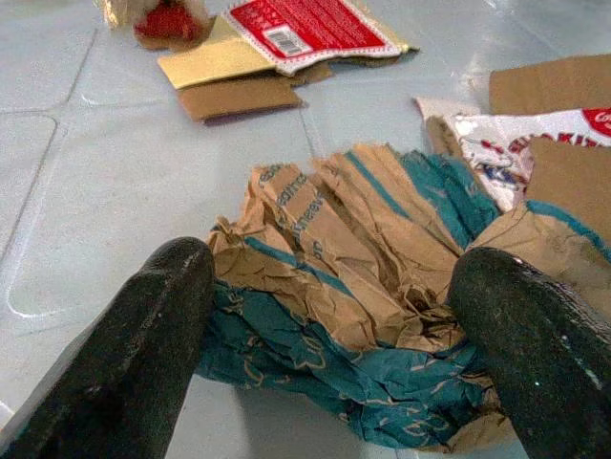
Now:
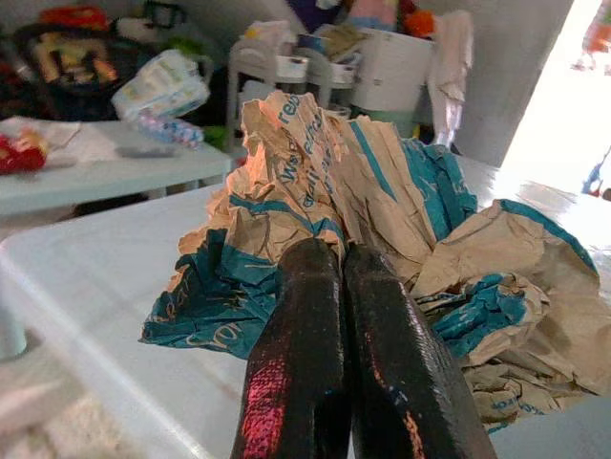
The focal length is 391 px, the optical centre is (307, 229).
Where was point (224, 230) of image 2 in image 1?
moved
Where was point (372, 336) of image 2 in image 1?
on the gripper
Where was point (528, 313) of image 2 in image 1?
moved
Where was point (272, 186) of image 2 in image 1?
moved
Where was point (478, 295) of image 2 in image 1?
on the gripper
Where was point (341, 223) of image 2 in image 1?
moved
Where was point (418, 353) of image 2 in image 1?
on the gripper
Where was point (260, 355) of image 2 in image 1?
on the gripper
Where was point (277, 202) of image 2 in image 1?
moved
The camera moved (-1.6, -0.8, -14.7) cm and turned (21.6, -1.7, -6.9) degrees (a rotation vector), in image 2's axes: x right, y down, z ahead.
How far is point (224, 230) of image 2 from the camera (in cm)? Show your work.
In image 1: it moved, so can't triangulate
Depth ~ 11.3 cm
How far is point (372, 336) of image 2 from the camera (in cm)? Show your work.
In image 1: it moves with the camera, so can't triangulate
Depth ~ 6.3 cm
